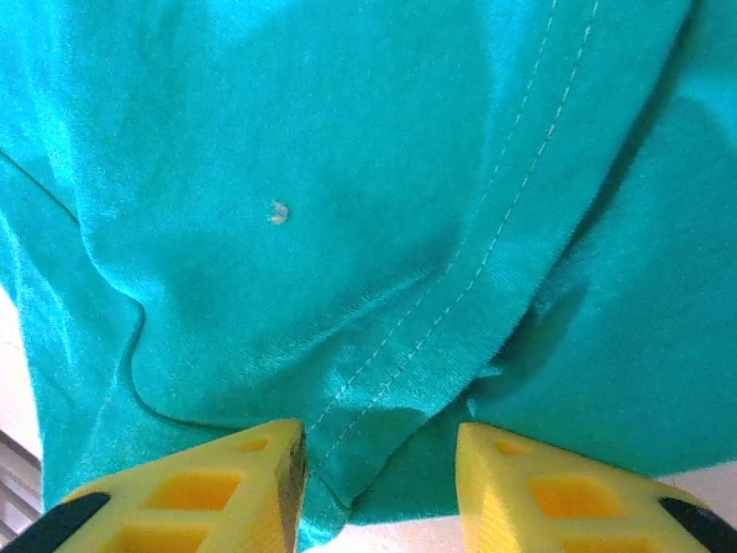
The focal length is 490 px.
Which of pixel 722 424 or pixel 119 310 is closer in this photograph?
pixel 722 424

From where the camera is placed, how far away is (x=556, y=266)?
7.9 centimetres

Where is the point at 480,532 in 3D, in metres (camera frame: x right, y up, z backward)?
(0.018, -0.040, -0.076)

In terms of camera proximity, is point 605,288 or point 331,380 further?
point 331,380

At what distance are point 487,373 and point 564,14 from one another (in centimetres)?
6.0

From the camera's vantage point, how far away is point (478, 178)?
83mm

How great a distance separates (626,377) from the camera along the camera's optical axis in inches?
3.05

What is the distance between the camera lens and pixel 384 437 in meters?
0.097

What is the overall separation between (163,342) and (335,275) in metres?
0.049

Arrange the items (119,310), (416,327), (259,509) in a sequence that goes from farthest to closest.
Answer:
1. (119,310)
2. (416,327)
3. (259,509)

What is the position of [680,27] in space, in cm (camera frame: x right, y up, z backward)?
(4.2, 3.4, -6.4)

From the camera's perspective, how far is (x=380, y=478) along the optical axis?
0.334 feet

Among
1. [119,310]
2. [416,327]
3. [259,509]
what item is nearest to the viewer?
[259,509]

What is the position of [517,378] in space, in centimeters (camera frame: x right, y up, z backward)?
(2.6, -1.8, -8.5)

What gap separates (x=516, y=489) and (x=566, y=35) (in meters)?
0.066

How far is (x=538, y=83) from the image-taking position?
0.074 m

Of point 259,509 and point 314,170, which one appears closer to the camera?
point 259,509

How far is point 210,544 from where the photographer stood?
0.179 feet

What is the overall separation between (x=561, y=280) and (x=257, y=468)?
0.183ft

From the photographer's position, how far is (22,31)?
0.442 ft

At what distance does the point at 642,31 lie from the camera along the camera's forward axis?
6.6 cm

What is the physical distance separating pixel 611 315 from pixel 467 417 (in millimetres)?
33

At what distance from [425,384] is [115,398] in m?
0.087
